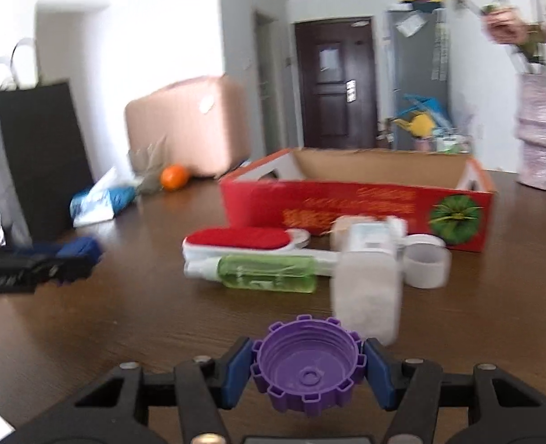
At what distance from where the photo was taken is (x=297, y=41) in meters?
4.475

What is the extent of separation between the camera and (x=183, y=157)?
78.7 centimetres

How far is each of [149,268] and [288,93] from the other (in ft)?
14.902

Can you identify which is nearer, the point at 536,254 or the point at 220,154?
the point at 536,254

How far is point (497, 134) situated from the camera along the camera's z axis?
4.488 ft

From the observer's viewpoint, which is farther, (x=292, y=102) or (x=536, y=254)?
(x=292, y=102)

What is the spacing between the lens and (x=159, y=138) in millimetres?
784

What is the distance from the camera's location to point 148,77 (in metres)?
3.012

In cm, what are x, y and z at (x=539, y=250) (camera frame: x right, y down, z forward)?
(31.0, 2.3, 30.0)

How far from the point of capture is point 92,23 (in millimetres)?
2954

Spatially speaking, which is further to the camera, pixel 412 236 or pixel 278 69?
pixel 278 69

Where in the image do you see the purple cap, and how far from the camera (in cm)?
[308, 371], 12.1 cm

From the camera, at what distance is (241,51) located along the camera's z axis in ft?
10.226

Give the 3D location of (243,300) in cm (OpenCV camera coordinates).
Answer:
(-2.7, 6.9, 29.2)

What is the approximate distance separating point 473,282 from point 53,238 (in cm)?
69.2

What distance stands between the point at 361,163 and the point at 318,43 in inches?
182.30

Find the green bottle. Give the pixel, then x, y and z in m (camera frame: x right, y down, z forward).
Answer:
(267,272), at (-0.005, 0.044, 0.288)

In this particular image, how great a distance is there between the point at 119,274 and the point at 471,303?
38.0cm

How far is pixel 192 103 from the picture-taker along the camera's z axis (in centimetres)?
72.7

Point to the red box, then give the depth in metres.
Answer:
(353, 207), 0.365 metres
